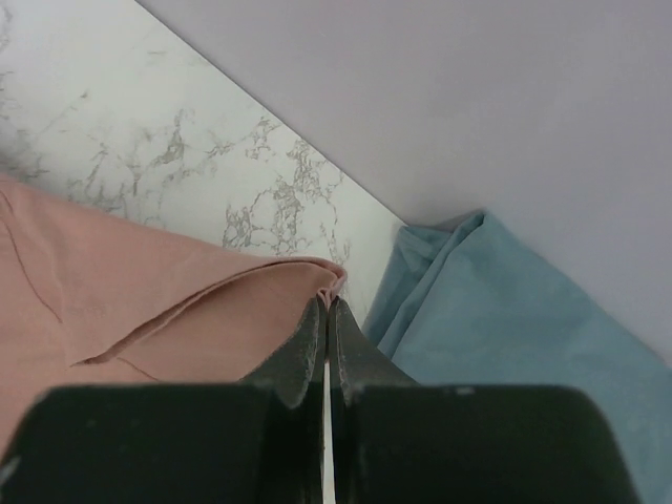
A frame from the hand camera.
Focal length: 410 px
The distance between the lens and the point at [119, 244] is 24.1 cm.
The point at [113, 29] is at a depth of 31.6 cm.
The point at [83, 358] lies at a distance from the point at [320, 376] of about 21.8 cm.
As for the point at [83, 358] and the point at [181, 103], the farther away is the point at [181, 103].
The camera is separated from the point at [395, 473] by 3.0 cm.
